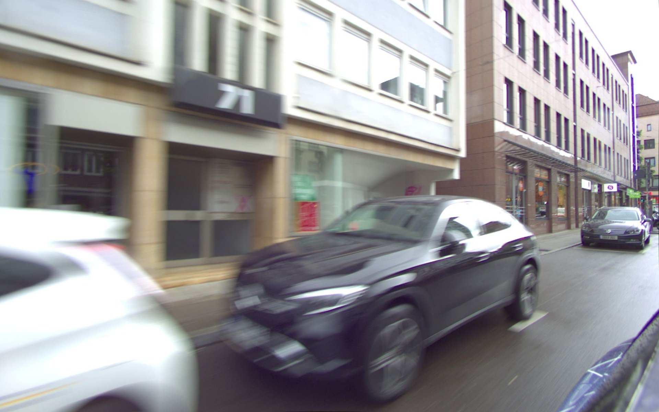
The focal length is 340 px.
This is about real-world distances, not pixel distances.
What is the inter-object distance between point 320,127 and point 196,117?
282 centimetres

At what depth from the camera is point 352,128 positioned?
27.0ft

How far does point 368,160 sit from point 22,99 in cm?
743

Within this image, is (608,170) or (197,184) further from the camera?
(608,170)

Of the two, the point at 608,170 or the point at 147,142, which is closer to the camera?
the point at 147,142

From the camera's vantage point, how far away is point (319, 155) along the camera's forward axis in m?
8.60

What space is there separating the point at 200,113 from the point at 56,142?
2.23 metres

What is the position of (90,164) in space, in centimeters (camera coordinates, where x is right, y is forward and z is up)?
(-529, 768, 81)

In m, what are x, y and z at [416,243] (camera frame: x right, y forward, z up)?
(1.43, 5.33, -0.63)

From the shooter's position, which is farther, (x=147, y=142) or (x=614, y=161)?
(x=614, y=161)

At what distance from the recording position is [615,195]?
29023 millimetres

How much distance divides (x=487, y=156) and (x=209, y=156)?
1161 cm

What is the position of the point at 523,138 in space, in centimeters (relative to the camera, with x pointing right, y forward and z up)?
(916, 1572, 281)

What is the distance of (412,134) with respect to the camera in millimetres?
9742

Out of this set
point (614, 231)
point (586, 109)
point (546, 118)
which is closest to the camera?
point (614, 231)

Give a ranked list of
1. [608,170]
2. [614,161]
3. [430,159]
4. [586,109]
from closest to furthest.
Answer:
[430,159], [586,109], [608,170], [614,161]

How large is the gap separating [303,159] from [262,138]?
5.66 feet

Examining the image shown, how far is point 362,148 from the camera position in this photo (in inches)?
337

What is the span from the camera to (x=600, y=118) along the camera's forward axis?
25984 mm

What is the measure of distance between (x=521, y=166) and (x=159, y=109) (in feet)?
53.4

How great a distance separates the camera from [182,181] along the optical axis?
6.62 meters

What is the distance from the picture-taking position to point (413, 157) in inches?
393

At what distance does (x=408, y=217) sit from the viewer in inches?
192
